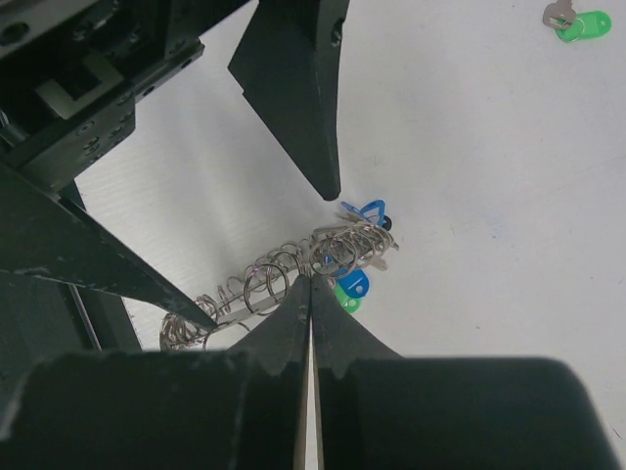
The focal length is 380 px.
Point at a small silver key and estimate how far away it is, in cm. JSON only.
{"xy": [559, 15], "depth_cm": 32.3}
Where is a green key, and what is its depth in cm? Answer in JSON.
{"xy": [592, 24], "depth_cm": 32.2}
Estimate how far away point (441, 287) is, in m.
0.316
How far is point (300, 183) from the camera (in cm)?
30.5
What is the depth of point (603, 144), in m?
0.330
